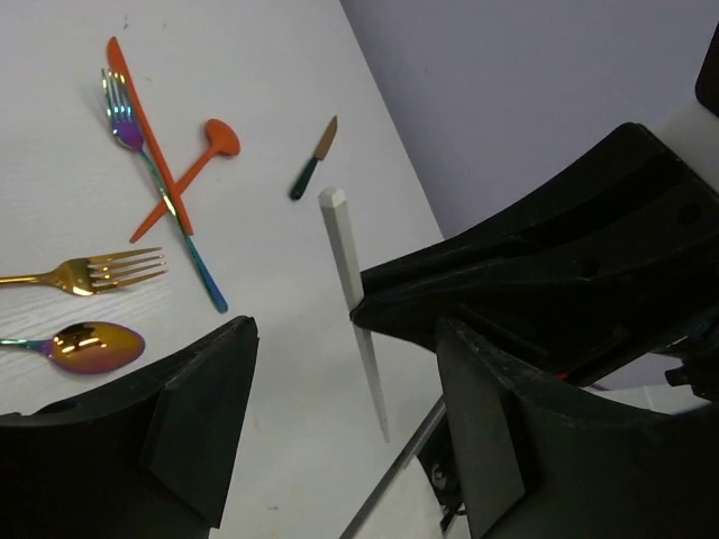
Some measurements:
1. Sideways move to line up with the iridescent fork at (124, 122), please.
185 mm left
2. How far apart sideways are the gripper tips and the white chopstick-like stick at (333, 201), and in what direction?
2 mm left
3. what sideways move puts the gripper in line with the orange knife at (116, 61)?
203 mm left
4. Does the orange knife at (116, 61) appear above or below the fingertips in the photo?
Above
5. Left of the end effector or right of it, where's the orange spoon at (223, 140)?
Left
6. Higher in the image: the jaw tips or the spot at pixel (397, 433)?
The jaw tips
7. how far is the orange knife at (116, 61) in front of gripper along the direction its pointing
Approx. 294 mm
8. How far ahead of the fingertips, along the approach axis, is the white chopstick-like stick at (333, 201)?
Approx. 6 mm
